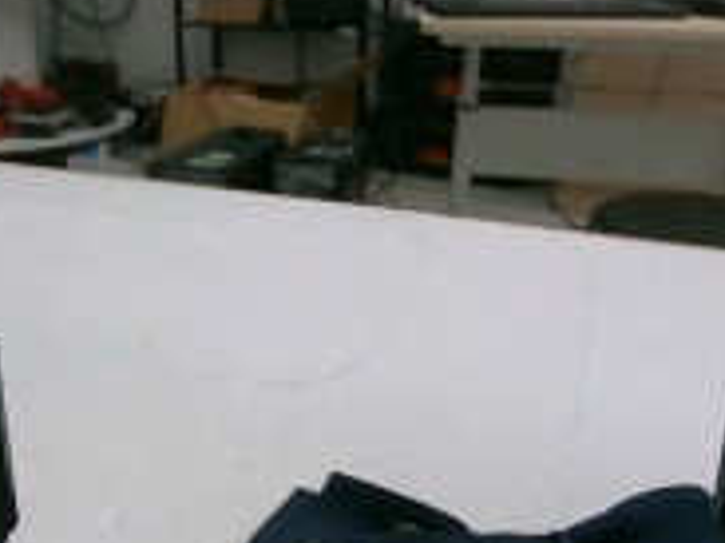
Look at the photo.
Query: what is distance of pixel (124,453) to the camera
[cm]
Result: roughly 24 cm
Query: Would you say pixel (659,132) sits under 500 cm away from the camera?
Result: yes
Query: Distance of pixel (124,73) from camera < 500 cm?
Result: yes
